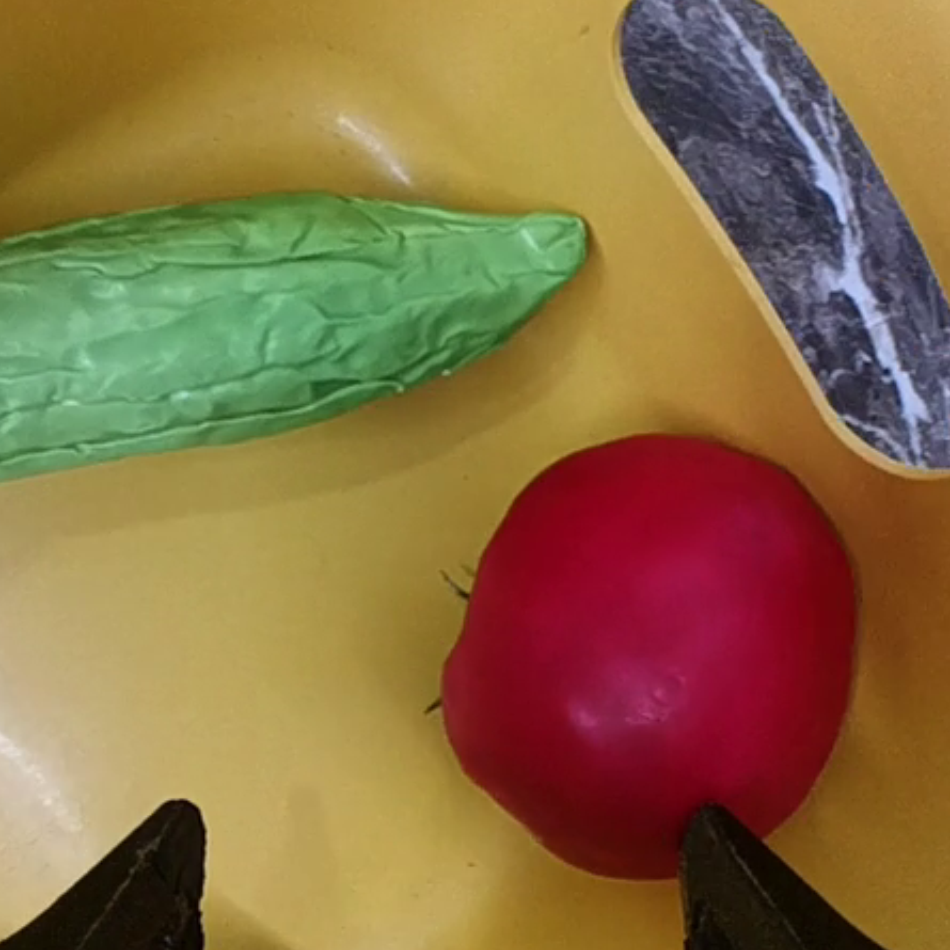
(1) Moving the red round fruit at (654, 656) toward the cucumber at (421, 280): up or down, as seen in the picture?
Solution: up
(2) The cucumber at (421, 280) doesn't move. Which way, right or left, does the red round fruit at (654, 656) need to travel in the image to reach it?
Solution: left
